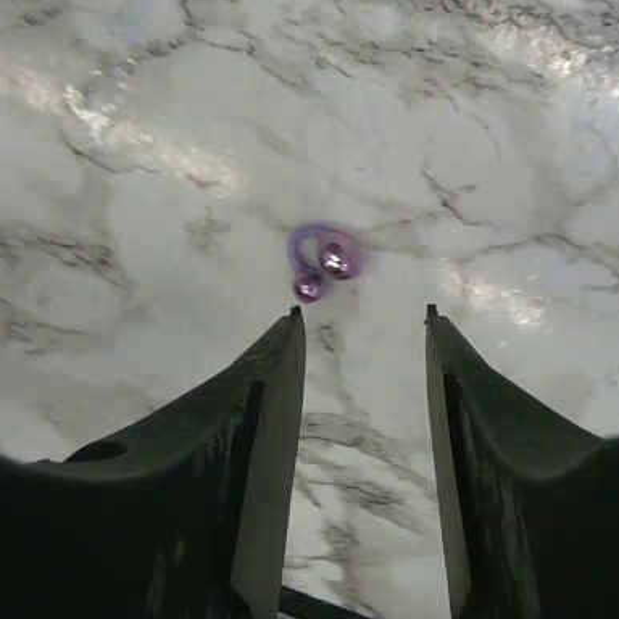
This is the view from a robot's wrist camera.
> By how much, and which way, is the purple earbud at pixel (x=340, y=260) off to the side of the gripper? Tell me briefly.
Close to 1 cm to the left.
> How far should the end effector advance along its axis to be level with the purple earbud at pixel (x=340, y=260)? Tell me briefly.
7 cm in the pointing direction.
